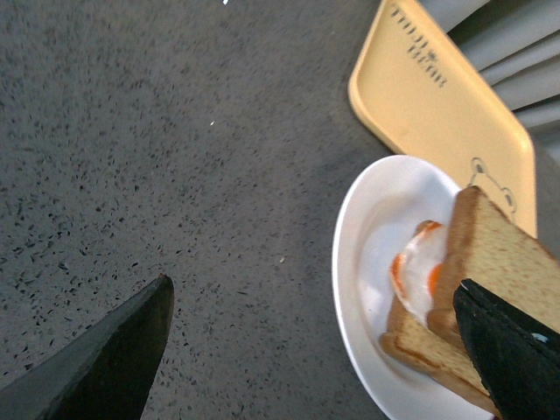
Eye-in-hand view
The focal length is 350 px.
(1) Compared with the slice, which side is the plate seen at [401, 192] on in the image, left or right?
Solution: left
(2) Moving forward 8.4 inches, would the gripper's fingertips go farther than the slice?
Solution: yes
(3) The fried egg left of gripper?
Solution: no
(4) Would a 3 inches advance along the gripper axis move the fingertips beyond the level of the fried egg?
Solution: no
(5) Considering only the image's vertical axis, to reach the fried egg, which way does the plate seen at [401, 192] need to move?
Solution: down
